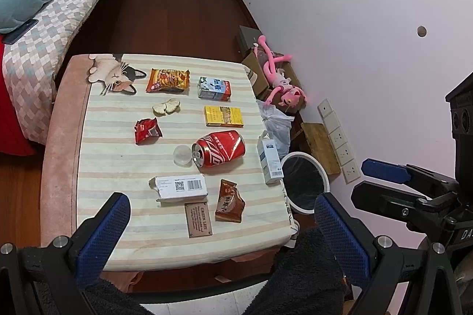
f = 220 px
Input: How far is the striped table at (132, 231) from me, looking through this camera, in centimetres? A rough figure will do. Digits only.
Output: 37
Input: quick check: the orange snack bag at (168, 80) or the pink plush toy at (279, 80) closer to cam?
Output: orange snack bag
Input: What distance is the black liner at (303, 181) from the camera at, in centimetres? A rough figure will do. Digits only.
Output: 91
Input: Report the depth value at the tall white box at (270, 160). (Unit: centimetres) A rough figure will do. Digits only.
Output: 52
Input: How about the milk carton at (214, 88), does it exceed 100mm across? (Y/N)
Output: N
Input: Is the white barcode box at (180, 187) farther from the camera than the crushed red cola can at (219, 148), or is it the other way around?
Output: crushed red cola can
